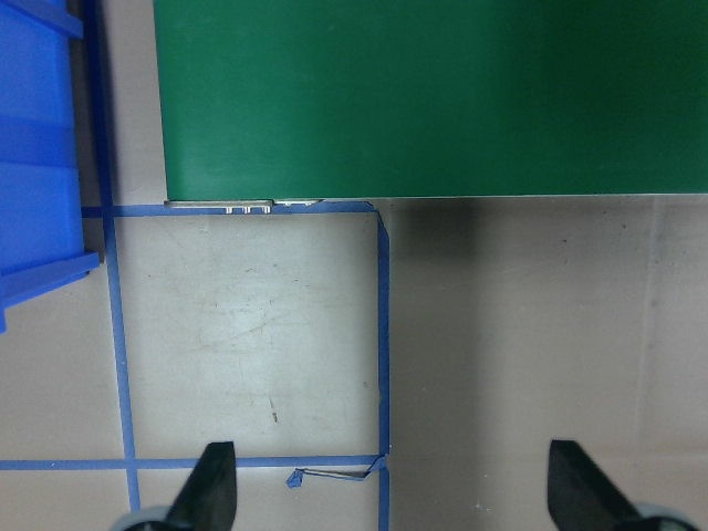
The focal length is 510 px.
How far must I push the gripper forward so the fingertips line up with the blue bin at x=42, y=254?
Around 9.1 inches to go.

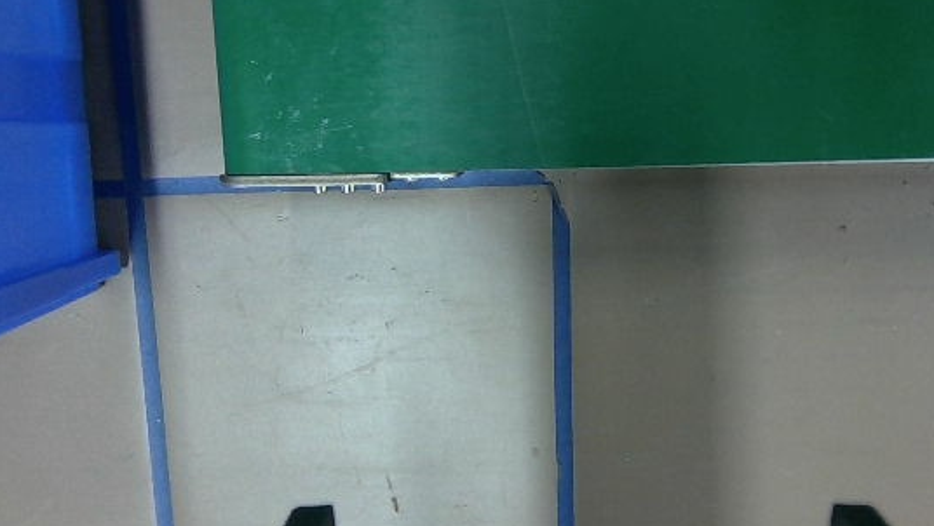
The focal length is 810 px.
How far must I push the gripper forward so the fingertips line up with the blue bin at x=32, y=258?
Around 9.2 inches to go.

